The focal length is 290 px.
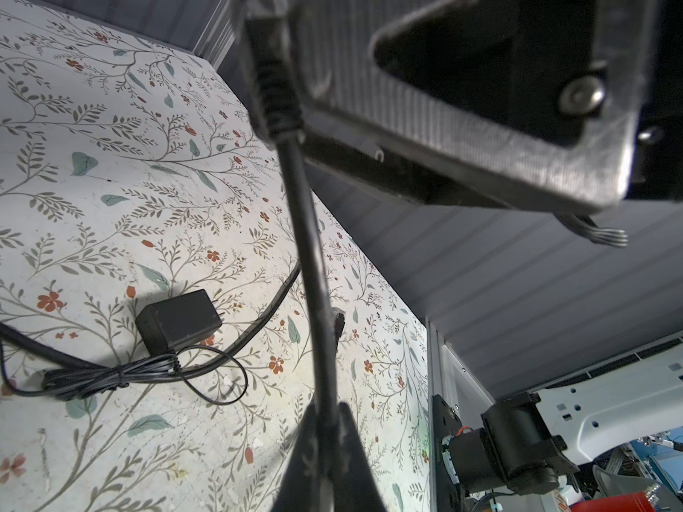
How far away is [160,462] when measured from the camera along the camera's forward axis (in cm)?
17.7

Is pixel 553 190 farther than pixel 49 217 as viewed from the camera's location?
No

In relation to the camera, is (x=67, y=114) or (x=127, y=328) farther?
(x=67, y=114)

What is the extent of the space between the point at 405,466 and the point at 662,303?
1.911 ft

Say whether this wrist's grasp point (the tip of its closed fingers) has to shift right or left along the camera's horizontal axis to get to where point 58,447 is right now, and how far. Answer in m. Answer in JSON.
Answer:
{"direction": "left", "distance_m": 0.148}

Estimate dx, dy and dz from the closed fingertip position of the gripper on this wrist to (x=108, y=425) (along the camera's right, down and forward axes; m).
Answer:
(-0.137, 0.046, 0.074)

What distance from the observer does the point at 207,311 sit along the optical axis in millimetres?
231

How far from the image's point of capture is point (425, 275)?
0.660 m

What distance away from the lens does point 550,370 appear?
666 millimetres

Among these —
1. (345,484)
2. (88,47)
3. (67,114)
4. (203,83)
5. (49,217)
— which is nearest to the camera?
(345,484)

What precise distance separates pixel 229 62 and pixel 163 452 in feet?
2.198

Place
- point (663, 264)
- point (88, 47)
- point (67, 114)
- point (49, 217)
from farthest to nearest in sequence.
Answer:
point (663, 264) > point (88, 47) > point (67, 114) > point (49, 217)

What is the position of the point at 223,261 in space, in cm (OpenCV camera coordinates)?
(-13.0, 0.5, 30.9)

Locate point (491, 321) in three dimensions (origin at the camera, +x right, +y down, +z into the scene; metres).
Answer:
(0.331, 0.135, 0.659)

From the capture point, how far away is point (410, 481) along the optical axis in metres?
0.345

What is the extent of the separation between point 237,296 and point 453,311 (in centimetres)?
53.0

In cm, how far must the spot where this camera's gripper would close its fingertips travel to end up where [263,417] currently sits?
18.4

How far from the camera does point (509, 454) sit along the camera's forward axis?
349mm

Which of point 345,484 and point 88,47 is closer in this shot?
point 345,484

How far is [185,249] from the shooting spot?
0.280m

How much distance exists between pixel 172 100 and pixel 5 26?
0.163 metres

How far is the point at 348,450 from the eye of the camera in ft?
0.239

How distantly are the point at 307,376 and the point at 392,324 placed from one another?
26.5cm

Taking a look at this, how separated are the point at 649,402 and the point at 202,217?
0.493 metres

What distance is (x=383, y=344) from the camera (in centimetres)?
47.5

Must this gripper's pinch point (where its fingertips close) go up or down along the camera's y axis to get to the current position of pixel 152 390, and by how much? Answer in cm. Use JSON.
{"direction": "down", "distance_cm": 3.7}

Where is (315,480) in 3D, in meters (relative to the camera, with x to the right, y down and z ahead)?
(-0.006, 0.047, 0.065)
